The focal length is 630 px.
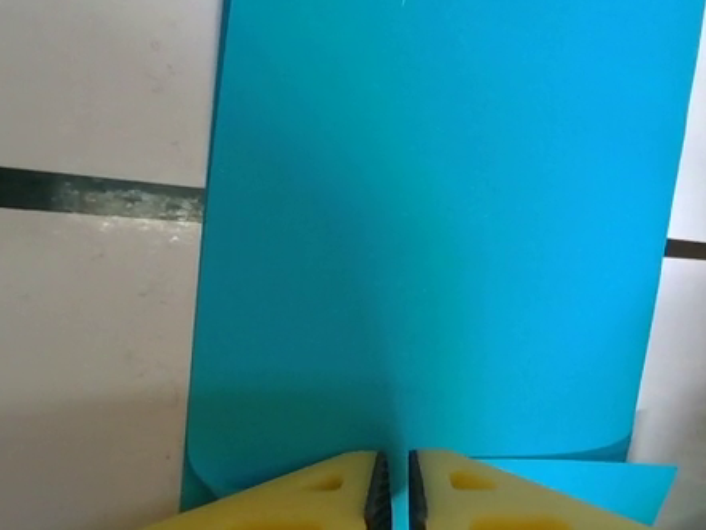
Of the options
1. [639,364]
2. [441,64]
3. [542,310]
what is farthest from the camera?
[639,364]

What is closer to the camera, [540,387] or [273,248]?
[273,248]

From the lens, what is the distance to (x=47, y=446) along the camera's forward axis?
2.75 inches

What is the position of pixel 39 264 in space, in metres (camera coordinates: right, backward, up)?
(-0.032, -0.066, 0.000)

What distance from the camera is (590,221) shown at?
0.372ft

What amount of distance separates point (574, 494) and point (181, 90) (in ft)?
0.340

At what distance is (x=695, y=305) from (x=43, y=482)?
133mm

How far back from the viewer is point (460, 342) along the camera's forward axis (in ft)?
0.330

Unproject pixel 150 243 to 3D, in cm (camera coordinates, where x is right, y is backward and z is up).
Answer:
(-2.3, -7.2, 0.2)

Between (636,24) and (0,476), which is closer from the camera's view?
(0,476)

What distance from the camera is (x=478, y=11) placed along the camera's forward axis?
91 millimetres

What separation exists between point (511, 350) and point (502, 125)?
38mm

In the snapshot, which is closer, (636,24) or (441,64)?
(441,64)

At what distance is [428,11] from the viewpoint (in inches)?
3.40

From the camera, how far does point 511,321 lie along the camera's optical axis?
10.6 centimetres

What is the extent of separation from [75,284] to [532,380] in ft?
0.253

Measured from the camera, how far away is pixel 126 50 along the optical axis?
6.7 cm

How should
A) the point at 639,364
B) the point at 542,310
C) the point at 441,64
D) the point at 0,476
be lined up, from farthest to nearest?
the point at 639,364 → the point at 542,310 → the point at 441,64 → the point at 0,476

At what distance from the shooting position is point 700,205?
0.443 feet

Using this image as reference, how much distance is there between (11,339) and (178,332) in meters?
0.017

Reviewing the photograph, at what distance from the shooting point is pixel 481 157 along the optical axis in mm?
96

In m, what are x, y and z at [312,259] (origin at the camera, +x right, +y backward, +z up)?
(-0.005, -0.083, 0.001)
